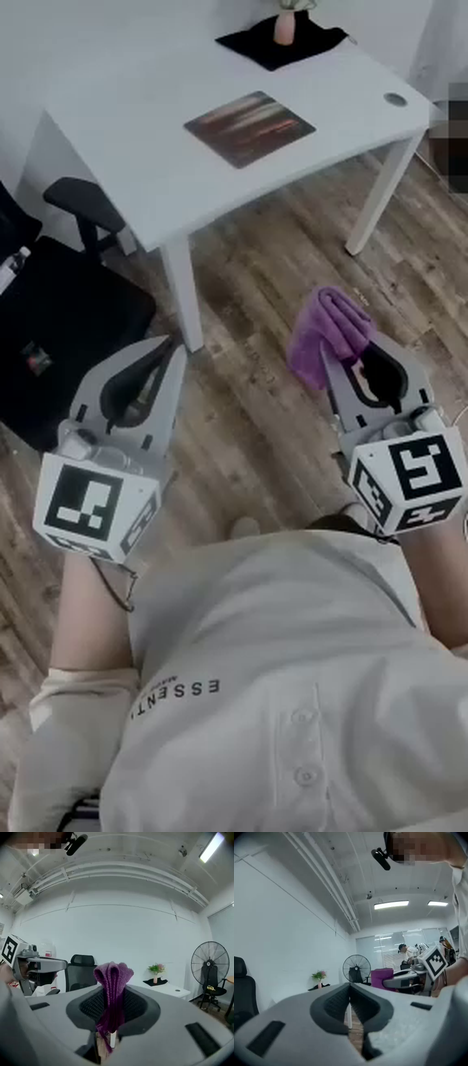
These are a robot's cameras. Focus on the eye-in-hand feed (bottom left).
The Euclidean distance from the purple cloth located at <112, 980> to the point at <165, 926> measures 1640 millimetres.
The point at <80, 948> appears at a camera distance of 1124 millimetres.
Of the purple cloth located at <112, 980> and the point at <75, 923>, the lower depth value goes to the purple cloth located at <112, 980>.
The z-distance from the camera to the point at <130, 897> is 1345 millimetres.
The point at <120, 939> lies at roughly 1172 millimetres from the camera.
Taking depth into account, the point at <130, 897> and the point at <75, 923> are 1309 millimetres apart.
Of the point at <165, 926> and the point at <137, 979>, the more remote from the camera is the point at <165, 926>.
